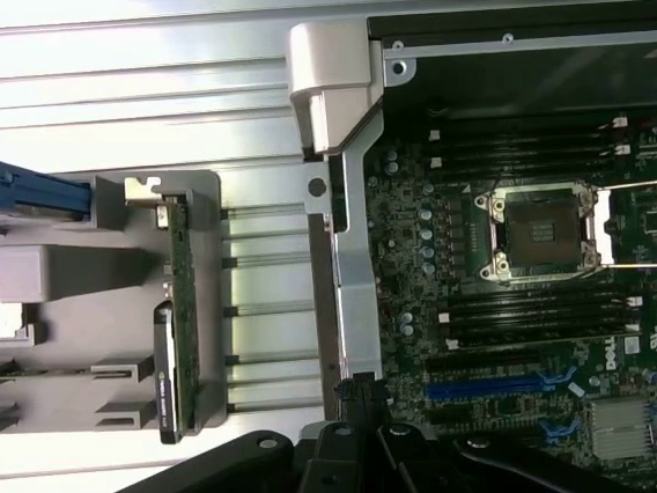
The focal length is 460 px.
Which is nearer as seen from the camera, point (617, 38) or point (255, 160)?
point (617, 38)

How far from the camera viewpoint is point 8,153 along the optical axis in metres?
0.377

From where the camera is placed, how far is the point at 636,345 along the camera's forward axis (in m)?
0.353

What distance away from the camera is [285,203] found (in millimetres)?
373

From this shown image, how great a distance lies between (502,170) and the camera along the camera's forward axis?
0.352 metres

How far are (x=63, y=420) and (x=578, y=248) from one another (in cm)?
43.3

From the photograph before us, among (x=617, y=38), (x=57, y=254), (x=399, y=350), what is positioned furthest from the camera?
(x=399, y=350)

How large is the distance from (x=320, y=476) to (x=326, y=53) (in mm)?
176

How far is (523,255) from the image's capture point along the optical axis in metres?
0.351

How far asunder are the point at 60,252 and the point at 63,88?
8.14 inches

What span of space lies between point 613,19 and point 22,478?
51.5 cm

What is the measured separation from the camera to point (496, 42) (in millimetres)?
205

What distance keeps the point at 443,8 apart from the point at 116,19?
0.879ft

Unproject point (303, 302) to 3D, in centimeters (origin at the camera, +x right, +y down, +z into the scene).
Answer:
(-2.0, 4.6, 37.2)

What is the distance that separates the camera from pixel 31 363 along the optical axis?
1.194 feet

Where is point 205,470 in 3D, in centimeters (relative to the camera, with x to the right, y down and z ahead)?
(-2.4, 4.4, 8.8)

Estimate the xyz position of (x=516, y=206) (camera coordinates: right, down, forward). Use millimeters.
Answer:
(146, -31, 352)

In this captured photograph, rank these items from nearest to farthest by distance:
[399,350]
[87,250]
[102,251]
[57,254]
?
1. [57,254]
2. [87,250]
3. [102,251]
4. [399,350]

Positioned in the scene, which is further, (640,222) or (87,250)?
(640,222)

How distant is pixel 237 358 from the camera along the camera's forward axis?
373mm

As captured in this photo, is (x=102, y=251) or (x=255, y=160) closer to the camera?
(x=102, y=251)

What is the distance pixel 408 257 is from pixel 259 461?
0.274 meters

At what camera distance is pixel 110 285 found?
305mm
